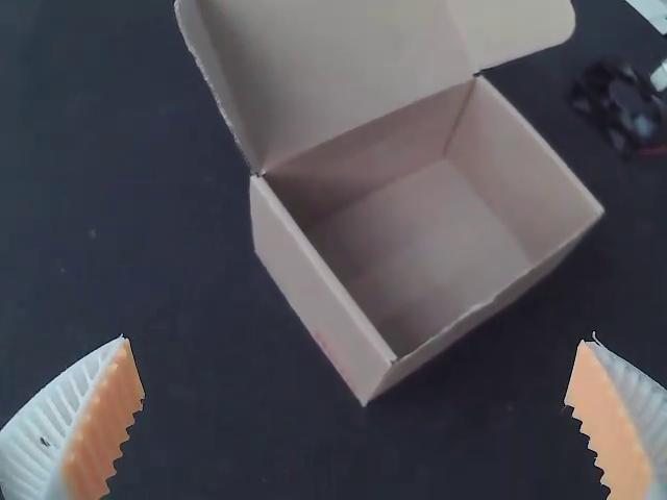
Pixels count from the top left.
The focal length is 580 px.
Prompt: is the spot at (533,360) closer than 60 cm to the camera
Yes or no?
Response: yes

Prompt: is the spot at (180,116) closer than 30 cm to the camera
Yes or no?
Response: no

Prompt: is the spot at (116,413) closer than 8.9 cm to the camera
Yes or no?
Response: no

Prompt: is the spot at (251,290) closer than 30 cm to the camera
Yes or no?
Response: no

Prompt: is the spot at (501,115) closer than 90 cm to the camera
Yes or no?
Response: yes

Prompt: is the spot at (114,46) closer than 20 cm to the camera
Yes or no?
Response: no

